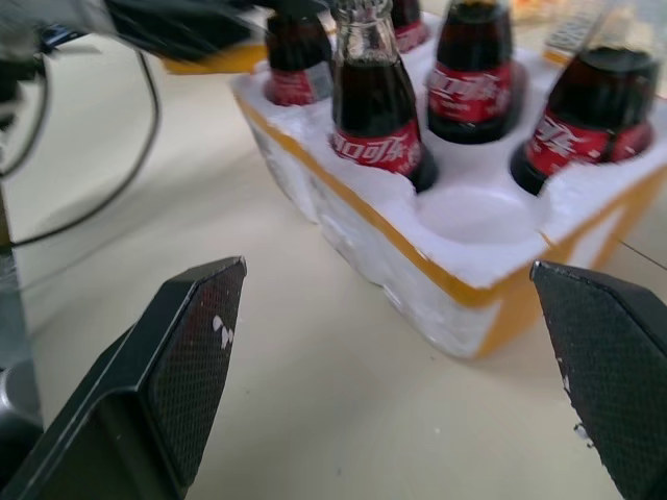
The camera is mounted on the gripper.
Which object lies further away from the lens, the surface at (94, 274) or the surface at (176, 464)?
The surface at (94, 274).
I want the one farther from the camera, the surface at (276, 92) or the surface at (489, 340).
The surface at (276, 92).
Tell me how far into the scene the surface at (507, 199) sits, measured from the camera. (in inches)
9.1 inches.
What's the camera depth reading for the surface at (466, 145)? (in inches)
10.5 inches.
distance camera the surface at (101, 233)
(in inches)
14.3 inches.
